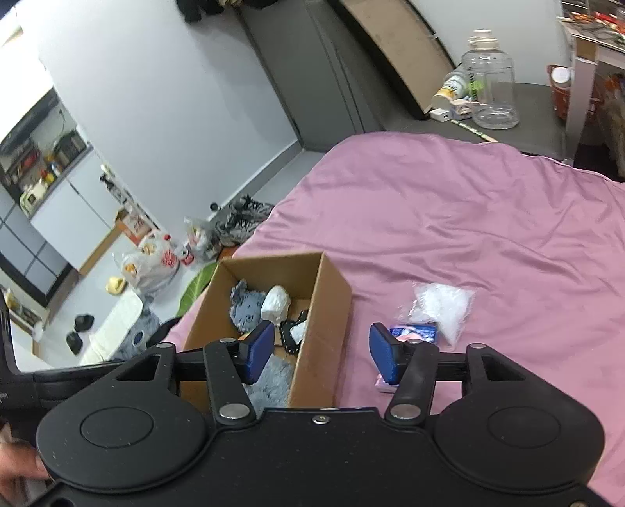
* **nearer the camera, pixel [333, 208] or the blue-pink packet:** blue-pink packet
